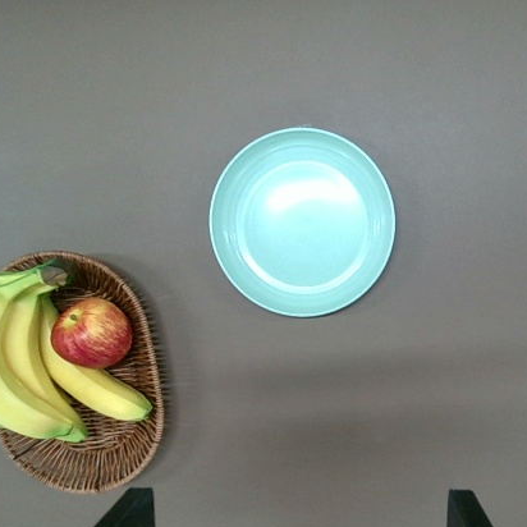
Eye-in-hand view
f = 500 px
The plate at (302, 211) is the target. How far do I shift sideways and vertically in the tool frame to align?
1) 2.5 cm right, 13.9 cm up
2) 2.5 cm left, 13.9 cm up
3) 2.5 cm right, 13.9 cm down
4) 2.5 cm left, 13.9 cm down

2) 2.5 cm left, 13.9 cm up

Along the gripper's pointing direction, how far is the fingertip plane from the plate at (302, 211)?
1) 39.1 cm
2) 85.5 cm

1) 39.1 cm

